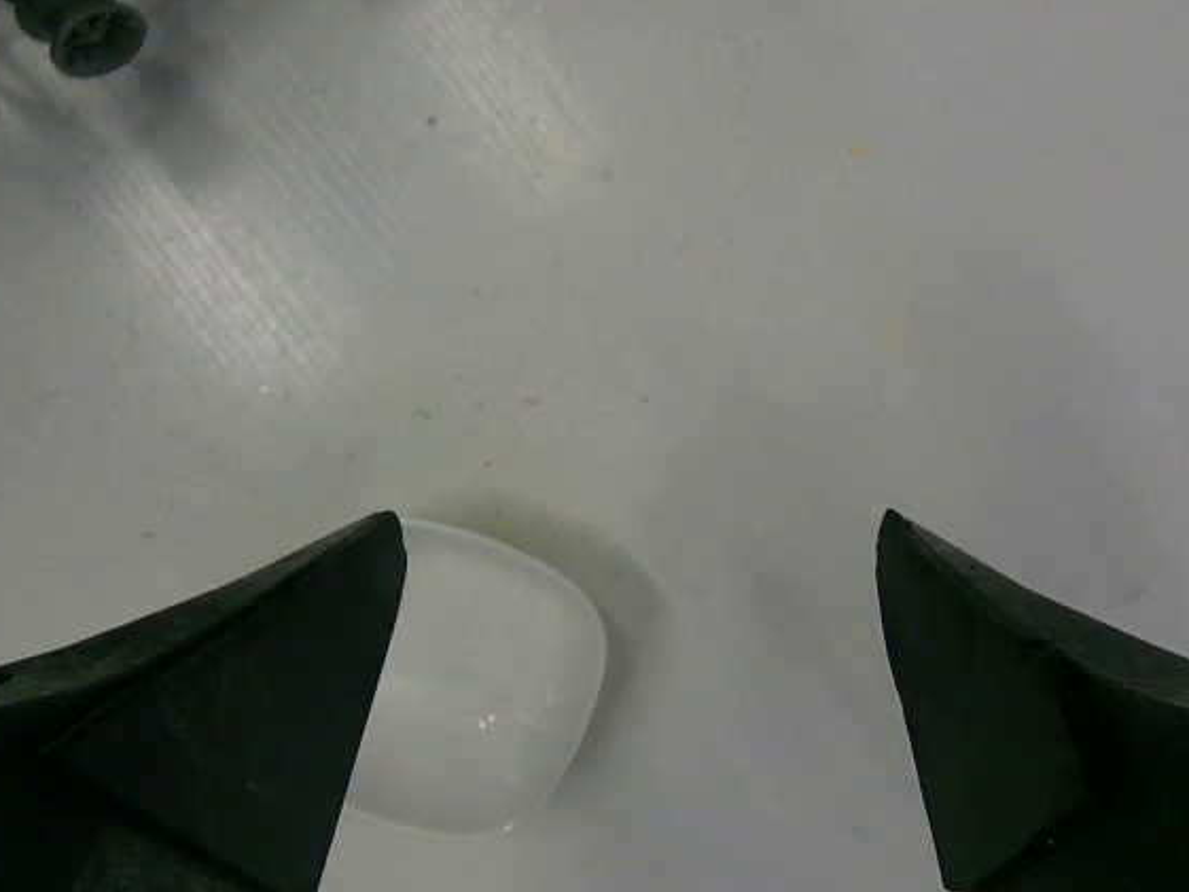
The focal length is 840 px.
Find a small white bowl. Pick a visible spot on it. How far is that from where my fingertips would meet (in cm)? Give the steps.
Where the fingertips would meet: at (636, 535), depth ≈ 14.9 cm
Small white bowl: at (494, 664), depth ≈ 31.3 cm
Ahead = object depth - fingertip depth = 31.3 - 14.9 = 16.4 cm
Right of the fingertips ≈ -5.9 cm
Down from the fingertips ≈ 6.9 cm
Straight-line distance = √(ahead² + right² + down²) = √(16.4² + (-5.9)² + 6.9²) = 18.7 cm
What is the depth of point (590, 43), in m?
0.294
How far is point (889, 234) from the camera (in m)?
0.314
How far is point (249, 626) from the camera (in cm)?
9.5
